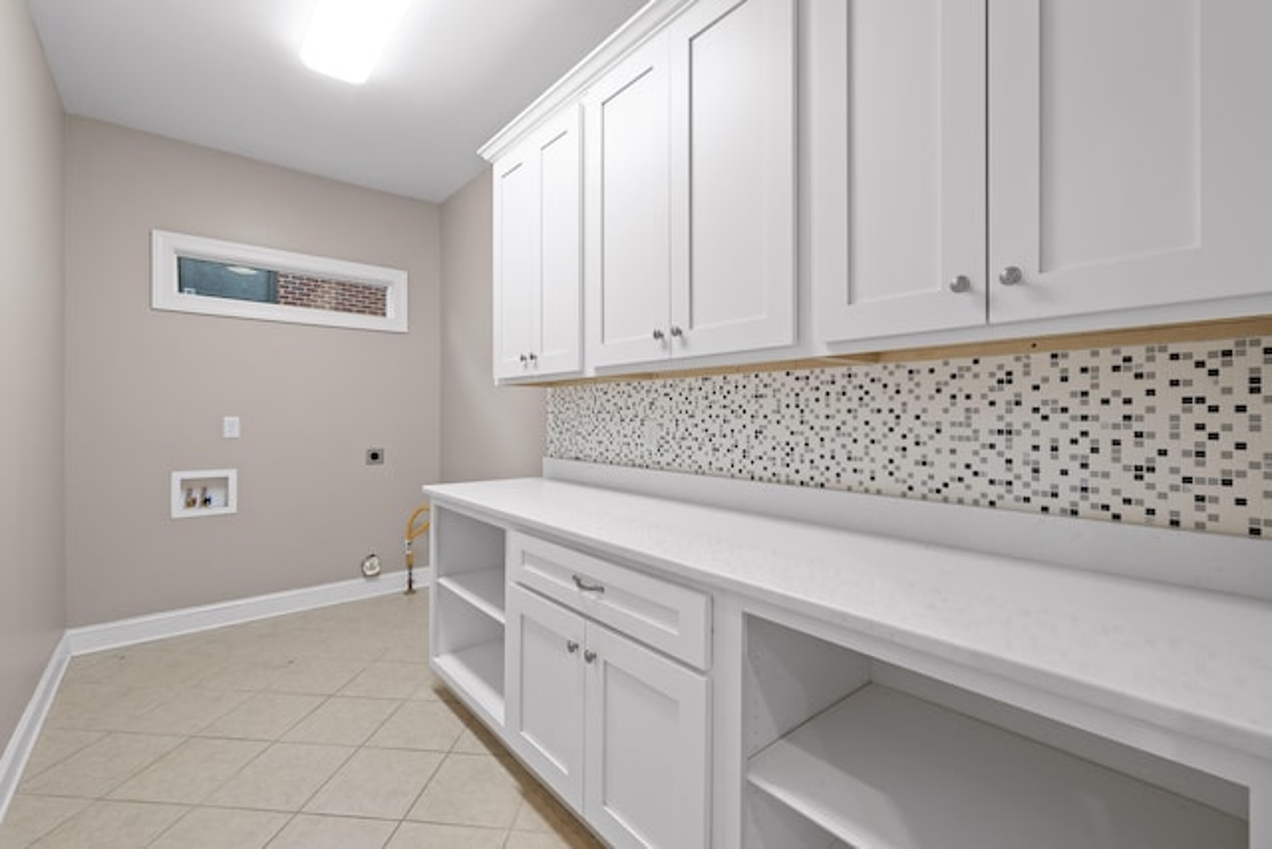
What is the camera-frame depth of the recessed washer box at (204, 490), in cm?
319.1
